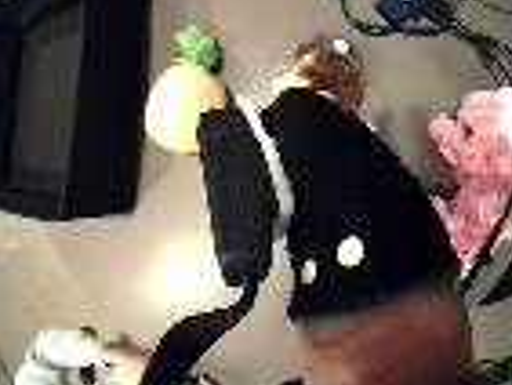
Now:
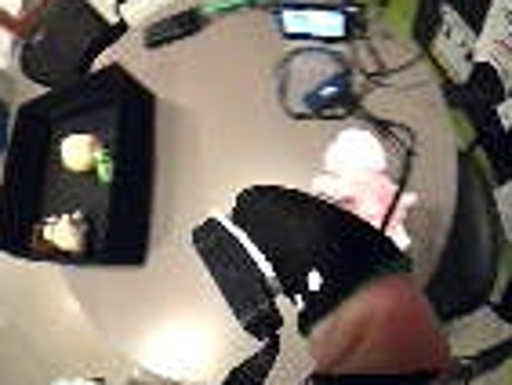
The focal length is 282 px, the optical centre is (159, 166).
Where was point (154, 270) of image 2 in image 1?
[151, 210]
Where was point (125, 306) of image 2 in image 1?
[117, 252]
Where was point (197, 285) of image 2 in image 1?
[206, 232]
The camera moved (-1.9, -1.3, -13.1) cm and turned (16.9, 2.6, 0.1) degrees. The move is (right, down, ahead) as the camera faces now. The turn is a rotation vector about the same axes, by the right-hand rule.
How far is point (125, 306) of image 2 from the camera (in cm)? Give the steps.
Same point in image 1: (117, 252)
Lens distortion: too large to triangulate
Depth by eye ≈ 49.7 cm
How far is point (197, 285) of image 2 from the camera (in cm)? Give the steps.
Same point in image 1: (206, 232)
Lens distortion: too large to triangulate
Depth by eye ≈ 45.4 cm
